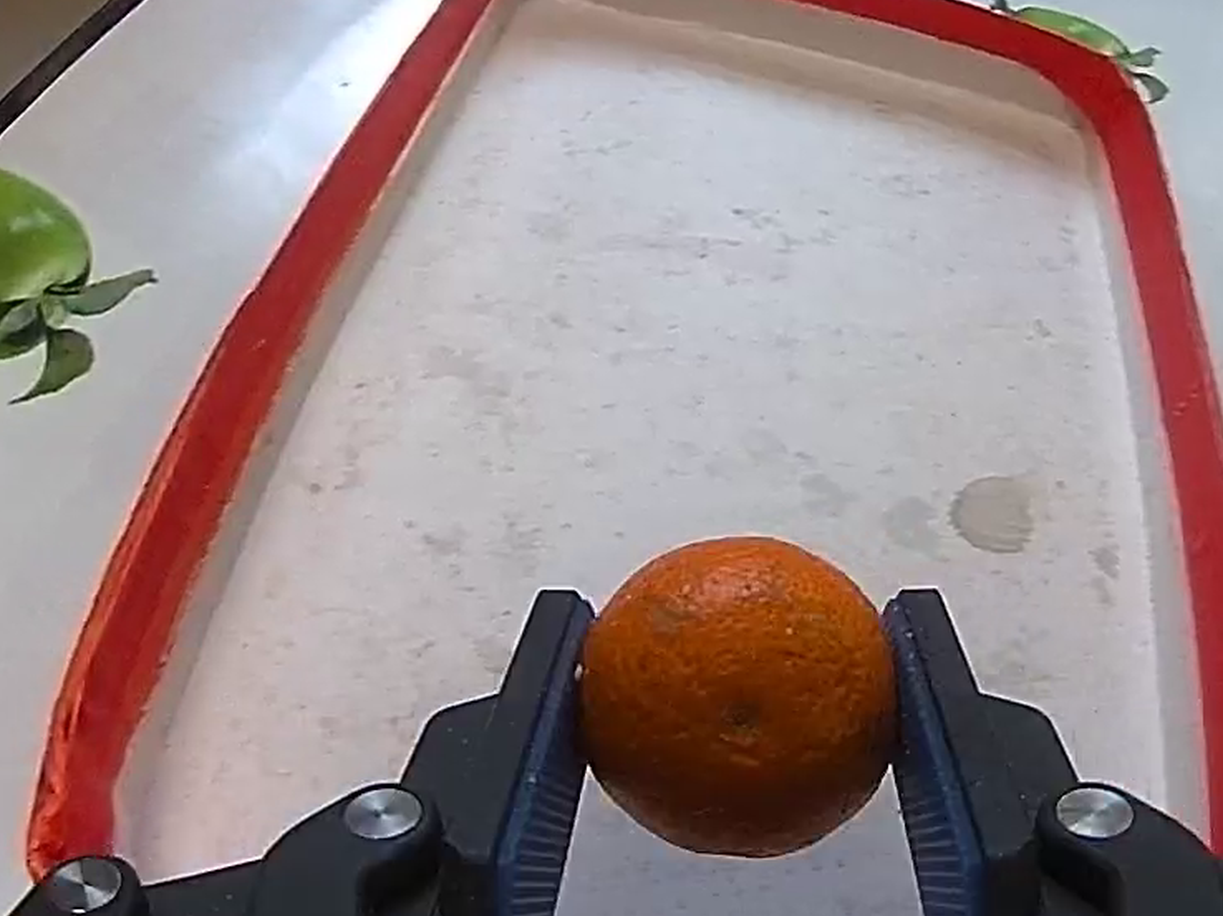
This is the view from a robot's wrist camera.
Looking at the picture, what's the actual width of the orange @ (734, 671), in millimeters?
That'd be about 33 mm.
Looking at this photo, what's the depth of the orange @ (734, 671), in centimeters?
Approximately 10 cm.
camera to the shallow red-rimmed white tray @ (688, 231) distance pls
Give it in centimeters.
Its depth is about 26 cm.
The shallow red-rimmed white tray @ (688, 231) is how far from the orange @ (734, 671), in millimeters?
It's about 173 mm.
